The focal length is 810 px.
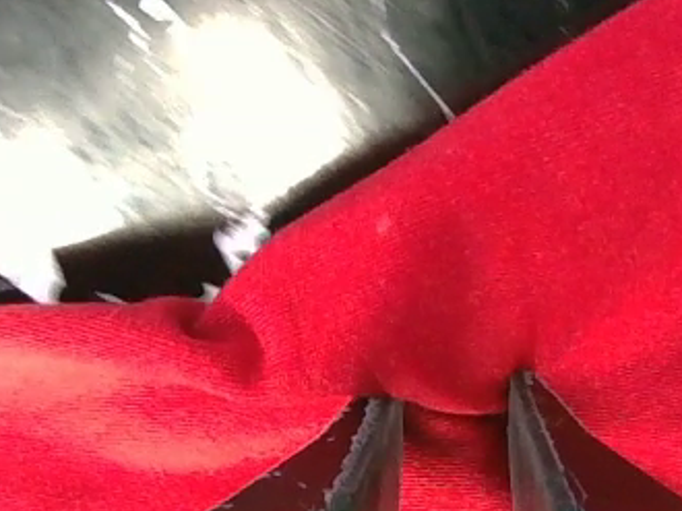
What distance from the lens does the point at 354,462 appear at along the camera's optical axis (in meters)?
0.10

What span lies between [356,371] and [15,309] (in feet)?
0.20

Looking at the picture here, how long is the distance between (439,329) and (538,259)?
0.02 metres

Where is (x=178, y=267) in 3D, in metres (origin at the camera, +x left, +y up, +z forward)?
(0.028, -0.002, 0.147)

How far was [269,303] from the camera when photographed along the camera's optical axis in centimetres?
13.4

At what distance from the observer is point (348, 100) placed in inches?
4.98

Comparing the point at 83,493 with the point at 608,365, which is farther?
the point at 83,493

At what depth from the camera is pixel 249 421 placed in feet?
0.47

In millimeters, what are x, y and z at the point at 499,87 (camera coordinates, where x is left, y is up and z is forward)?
(-24, 25, 122)

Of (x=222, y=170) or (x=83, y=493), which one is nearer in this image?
(x=222, y=170)

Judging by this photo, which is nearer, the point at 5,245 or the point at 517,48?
the point at 517,48

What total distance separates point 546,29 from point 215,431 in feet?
0.29

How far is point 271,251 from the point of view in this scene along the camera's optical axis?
13.2 centimetres

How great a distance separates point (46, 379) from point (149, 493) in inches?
1.13

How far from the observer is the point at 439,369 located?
5.22 inches

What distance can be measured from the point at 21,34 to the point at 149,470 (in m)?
0.08

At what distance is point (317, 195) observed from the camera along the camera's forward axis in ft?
0.44

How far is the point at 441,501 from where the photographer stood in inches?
5.61

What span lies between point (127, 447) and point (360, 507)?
7.0 centimetres

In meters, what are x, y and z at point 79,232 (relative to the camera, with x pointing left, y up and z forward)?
(0.044, 0.004, 0.147)

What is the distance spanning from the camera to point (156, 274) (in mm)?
149
